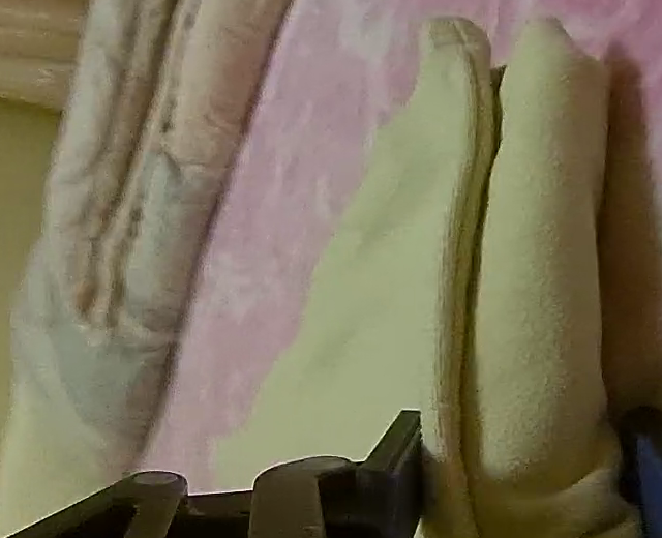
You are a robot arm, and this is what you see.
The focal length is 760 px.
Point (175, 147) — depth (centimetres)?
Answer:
It's 73.9 centimetres away.
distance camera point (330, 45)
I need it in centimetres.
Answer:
About 49.1 centimetres from the camera.
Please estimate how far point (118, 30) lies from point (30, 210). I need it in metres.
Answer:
About 1.488 metres.
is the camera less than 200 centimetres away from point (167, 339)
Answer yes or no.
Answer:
yes
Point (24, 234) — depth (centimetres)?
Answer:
Its depth is about 195.8 centimetres.
